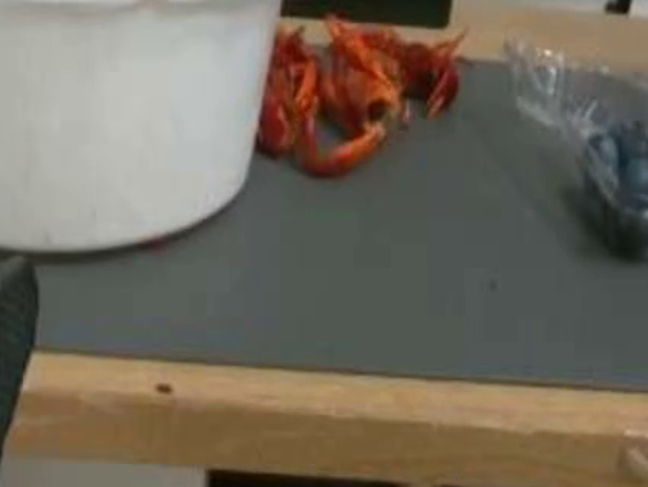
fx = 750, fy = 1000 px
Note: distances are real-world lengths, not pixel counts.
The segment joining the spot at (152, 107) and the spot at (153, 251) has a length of 5 centimetres.
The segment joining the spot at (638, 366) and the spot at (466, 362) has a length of 7 centimetres.
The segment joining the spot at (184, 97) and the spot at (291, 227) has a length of 8 centimetres.
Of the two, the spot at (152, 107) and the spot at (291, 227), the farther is the spot at (291, 227).
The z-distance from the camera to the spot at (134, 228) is 32 centimetres.
